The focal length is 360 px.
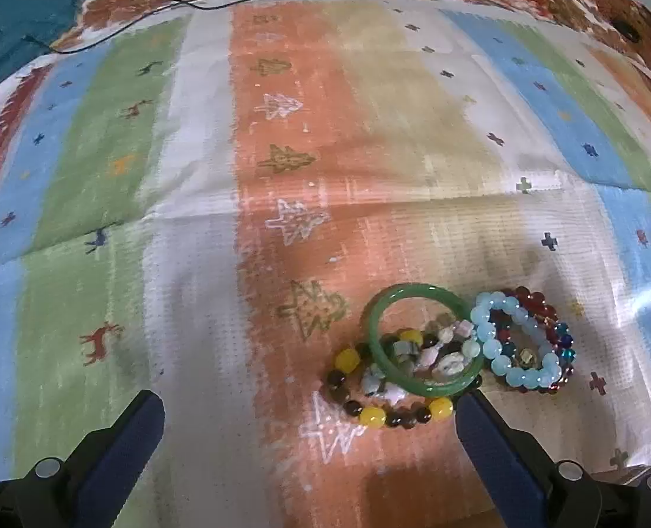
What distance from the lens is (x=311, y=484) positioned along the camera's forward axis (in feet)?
0.528

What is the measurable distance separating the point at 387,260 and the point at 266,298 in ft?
0.267

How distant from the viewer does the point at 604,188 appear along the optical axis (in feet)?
0.900

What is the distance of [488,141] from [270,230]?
214mm

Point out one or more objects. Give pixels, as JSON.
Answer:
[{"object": "smooth green bangle", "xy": [424, 342]}]

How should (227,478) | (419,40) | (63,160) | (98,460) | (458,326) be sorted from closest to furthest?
(98,460) < (227,478) < (458,326) < (63,160) < (419,40)

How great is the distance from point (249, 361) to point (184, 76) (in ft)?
1.015

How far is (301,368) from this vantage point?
0.194 metres

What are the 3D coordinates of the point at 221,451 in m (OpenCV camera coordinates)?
(-0.054, 0.099, 0.167)

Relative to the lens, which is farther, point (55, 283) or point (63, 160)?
point (63, 160)

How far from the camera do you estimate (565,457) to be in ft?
0.564

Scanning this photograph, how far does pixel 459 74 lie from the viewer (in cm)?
35.1

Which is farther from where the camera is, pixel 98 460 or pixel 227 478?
pixel 227 478

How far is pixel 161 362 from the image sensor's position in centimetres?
19.0

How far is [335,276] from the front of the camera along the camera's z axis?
22.4cm

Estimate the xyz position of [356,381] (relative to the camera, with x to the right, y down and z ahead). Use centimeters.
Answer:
(1.7, 6.5, 19.4)

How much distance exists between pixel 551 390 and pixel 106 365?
28.1cm

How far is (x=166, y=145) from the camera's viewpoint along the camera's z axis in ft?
0.911
